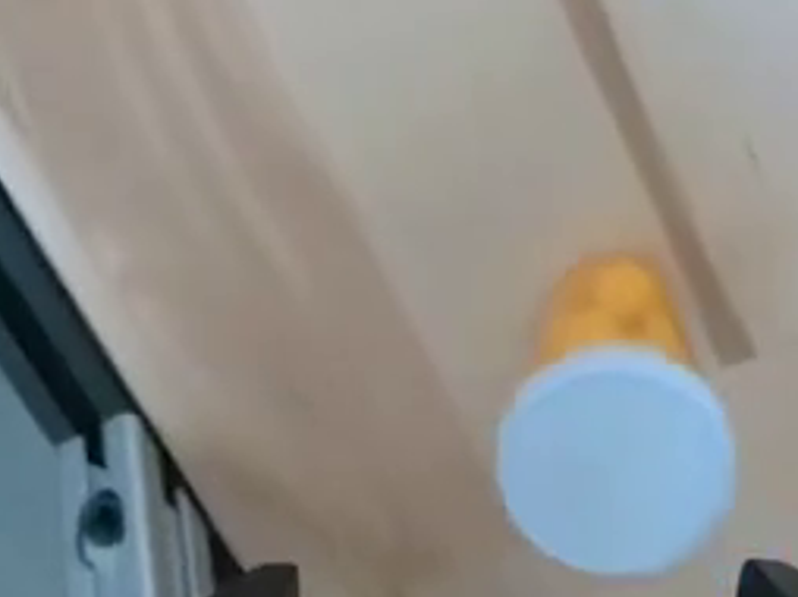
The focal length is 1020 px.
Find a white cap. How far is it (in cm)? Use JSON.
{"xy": [614, 428], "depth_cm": 10.9}
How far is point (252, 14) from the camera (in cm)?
15.5
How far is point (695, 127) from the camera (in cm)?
15.2
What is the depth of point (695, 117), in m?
0.151
